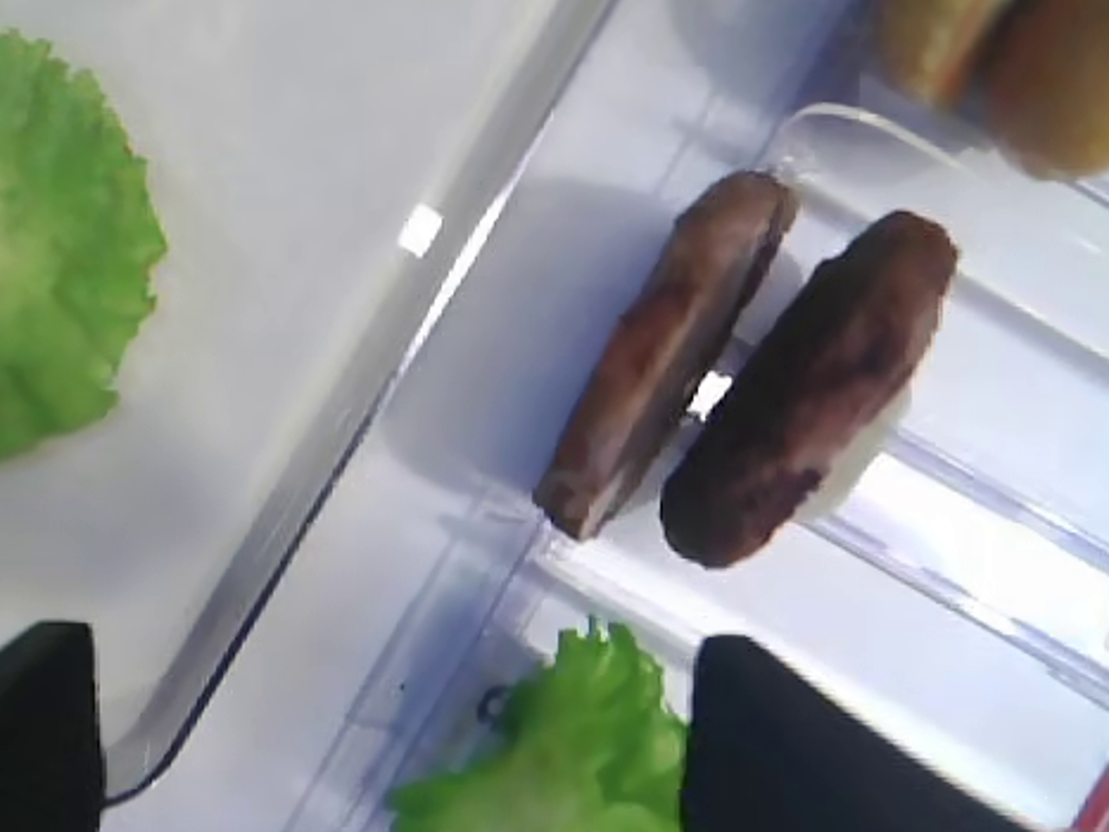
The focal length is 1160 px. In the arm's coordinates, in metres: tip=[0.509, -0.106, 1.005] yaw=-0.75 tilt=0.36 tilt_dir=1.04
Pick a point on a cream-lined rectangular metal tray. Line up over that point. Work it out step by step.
Cream-lined rectangular metal tray: pixel (359, 369)
Going straight down, the gripper lands at: (458, 519)
Error right in the image ~ -0.027 m
Error up in the image ~ 0.041 m
Image right, in the arm's axes = (cos(yaw), sin(yaw)) = (cos(-0.75), sin(-0.75)) = (0.732, -0.682)
Image up, in the arm's axes = (-sin(yaw), cos(yaw)) = (0.682, 0.732)
Move = error right * image right + error up * image up = -0.027 * (0.732, -0.682) + 0.041 * (0.682, 0.732) = (0.008, 0.048) m
New position = tip + move = (0.509, -0.106) + (0.008, 0.048) = (0.517, -0.058) m
Distance to move = sqrt(0.008**2 + 0.048**2) = 0.049 m
Lined up already (within 0.02 m)? 0.049 >= 0.02, so no
